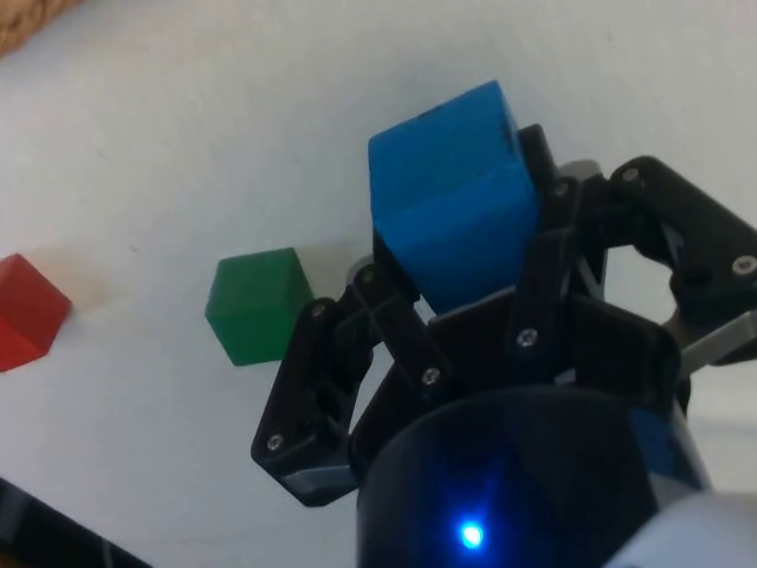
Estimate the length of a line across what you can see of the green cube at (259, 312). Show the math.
True span ≈ 6.7 cm
Edges: (250, 254), (268, 360)
Span in pixels = √((268 - 250)² + (360 - 254)²) = 108 px
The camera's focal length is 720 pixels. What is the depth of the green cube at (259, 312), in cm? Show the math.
Depth = focal length × true span / span in pixels = 720 × 6.7 / 108 = 44.7 cm
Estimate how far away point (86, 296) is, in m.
0.484
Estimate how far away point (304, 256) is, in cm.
45.5
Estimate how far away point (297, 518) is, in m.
0.674
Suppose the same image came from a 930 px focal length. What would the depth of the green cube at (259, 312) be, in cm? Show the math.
Depth = focal length × true span / span in pixels = 930 × 6.7 / 108 = 57.7 cm
